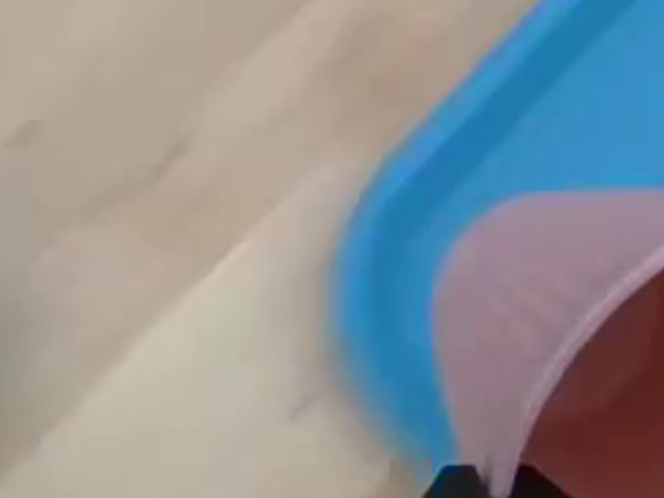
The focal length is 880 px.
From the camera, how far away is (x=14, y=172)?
342mm

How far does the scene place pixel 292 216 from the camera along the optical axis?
0.333 meters

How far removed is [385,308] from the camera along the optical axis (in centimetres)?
30.9

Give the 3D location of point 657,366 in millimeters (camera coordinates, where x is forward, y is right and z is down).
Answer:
(178, 68, 24)

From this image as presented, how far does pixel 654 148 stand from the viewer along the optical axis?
0.333 metres

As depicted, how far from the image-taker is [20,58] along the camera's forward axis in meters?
0.352

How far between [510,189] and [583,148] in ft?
0.109

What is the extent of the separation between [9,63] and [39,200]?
5.5cm

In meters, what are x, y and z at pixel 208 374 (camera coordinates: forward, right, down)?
(0.321, -0.044, 0.046)

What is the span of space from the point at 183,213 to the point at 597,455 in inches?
8.04

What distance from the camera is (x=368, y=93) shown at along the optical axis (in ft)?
1.125

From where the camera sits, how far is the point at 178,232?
0.336m

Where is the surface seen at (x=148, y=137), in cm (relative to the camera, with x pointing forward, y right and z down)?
(34.5, -6.8, -4.1)

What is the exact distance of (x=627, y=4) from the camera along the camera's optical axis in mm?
351

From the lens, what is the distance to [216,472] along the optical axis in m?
0.311

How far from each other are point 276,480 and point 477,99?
15.5cm

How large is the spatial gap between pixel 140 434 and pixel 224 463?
0.033 m

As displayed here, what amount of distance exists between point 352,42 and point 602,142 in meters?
0.103
